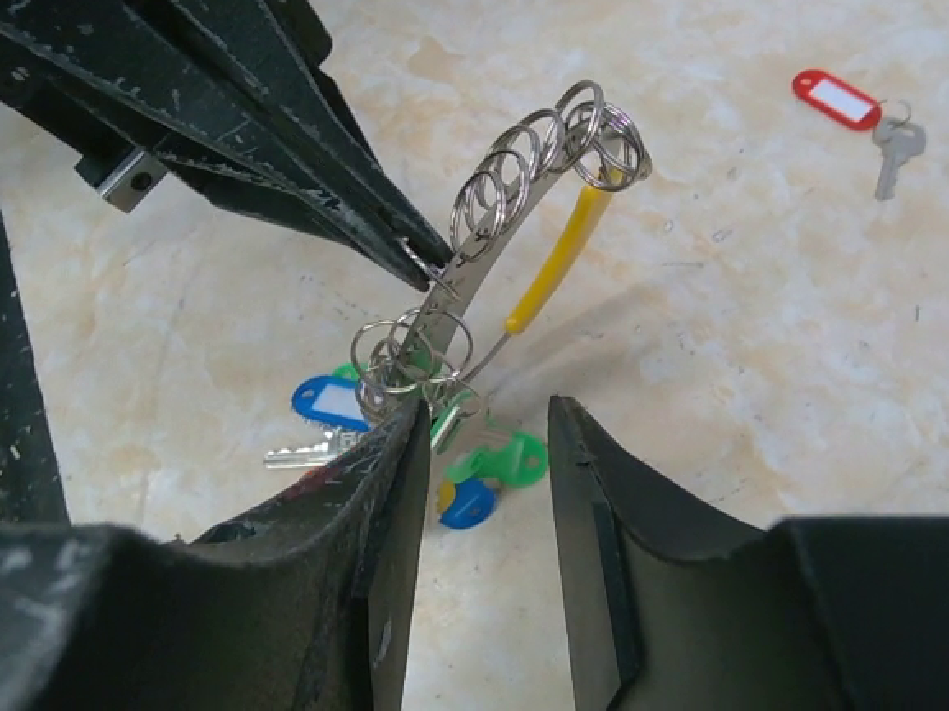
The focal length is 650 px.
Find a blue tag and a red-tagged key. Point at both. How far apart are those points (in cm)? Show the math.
Blue tag: at (324, 399), depth ≈ 27.0 cm
Red-tagged key: at (816, 87), depth ≈ 33.8 cm
Offset across the image ≈ 28.7 cm
Depth offset = 33.8 − 27.0 = 6.8 cm
Distance = √(offset across the image² + depth offset²) = √(28.7² + 6.8²) = 29.5 cm
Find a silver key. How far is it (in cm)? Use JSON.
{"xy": [900, 140], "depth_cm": 32.3}
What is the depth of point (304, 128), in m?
0.14
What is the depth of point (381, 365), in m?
0.18
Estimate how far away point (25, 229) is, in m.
0.33
